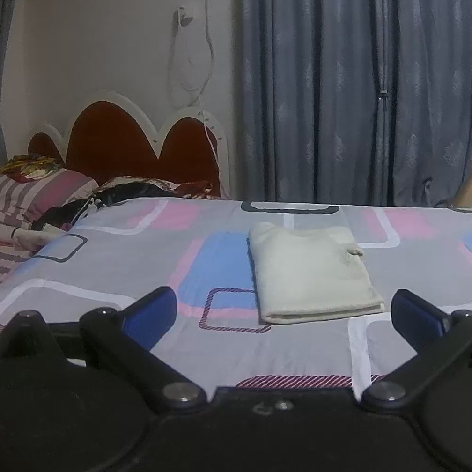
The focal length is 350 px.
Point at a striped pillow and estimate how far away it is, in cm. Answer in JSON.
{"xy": [31, 191], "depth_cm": 126.9}
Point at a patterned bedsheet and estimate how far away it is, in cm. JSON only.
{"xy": [434, 257], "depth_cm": 61.6}
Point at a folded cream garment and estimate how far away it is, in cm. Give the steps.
Pixel: (312, 273)
Endpoints: (254, 276), (363, 262)
Apparent span = √((363 − 254)² + (276 − 262)²) = 110 px
Actual span ≈ 18.2 cm
Depth = focal length × actual span ÷ apparent span = 350 × 18.2 ÷ 110 = 57.9 cm
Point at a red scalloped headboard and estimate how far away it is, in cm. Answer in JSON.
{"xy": [129, 144], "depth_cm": 167.3}
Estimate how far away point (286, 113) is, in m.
1.53
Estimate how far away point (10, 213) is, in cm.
125.0
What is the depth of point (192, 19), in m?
1.53
